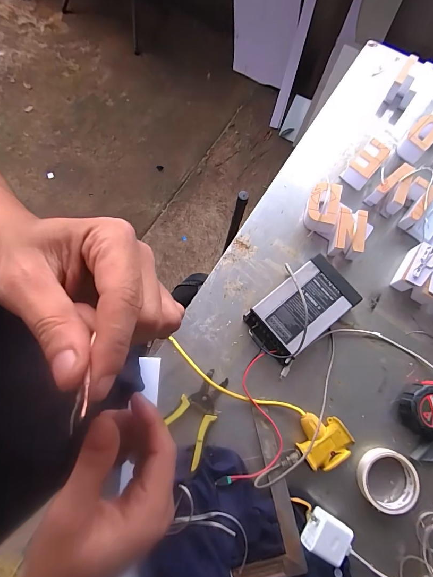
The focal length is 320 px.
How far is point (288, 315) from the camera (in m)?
0.535
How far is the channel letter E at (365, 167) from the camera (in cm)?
62.9
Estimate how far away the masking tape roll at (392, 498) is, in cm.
51.7
